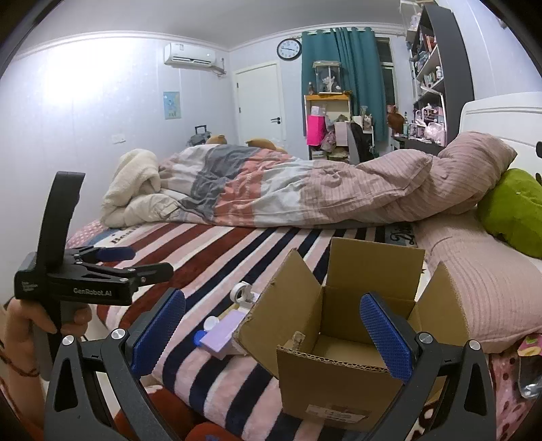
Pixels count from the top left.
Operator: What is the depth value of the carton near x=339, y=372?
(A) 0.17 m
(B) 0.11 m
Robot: B
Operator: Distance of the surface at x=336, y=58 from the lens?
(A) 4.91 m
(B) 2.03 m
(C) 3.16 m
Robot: B
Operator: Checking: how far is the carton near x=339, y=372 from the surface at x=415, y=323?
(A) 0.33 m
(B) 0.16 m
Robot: B
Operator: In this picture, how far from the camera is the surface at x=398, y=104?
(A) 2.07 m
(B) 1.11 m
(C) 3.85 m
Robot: A
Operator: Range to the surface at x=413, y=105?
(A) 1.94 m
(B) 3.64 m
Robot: A
